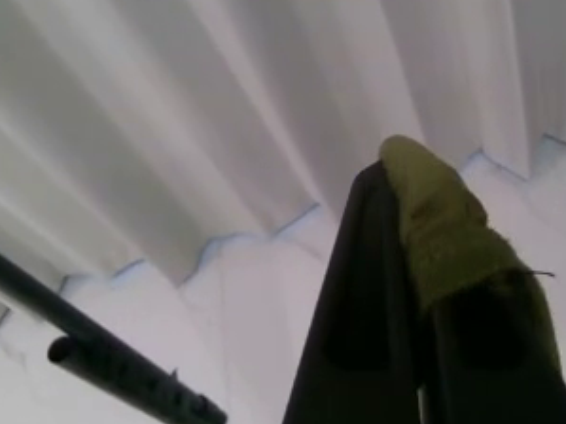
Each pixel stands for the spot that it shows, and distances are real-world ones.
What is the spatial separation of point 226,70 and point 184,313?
0.60 metres

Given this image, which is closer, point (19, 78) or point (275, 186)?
point (19, 78)

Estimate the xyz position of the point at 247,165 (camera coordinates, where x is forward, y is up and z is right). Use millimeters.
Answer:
(1286, 96, -68)

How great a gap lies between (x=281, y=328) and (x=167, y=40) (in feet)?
2.10

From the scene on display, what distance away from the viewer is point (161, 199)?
1.35 metres

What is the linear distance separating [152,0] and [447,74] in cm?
55.6

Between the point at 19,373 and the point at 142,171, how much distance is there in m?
0.61

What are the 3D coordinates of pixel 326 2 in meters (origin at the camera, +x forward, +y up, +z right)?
(1.013, 0.351, 0.077)

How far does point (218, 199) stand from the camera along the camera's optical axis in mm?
1377

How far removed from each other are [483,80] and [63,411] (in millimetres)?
1145

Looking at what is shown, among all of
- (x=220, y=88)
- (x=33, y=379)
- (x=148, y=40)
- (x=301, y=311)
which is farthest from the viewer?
(x=33, y=379)

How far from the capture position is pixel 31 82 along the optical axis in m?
1.06

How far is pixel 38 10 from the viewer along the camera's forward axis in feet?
3.24

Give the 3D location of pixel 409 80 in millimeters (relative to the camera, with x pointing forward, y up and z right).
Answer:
(1119, 246, 241)

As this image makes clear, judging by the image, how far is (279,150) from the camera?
4.228 feet

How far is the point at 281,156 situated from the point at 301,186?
113 millimetres

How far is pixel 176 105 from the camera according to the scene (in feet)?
3.70

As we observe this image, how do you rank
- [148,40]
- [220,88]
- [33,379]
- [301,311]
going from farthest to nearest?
[33,379]
[301,311]
[220,88]
[148,40]

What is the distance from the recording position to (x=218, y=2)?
3.114 ft

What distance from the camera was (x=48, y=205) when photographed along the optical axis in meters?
1.33

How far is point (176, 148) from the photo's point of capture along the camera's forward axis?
1.25 m

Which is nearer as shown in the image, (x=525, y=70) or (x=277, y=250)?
(x=525, y=70)

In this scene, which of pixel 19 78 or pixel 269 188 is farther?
pixel 269 188
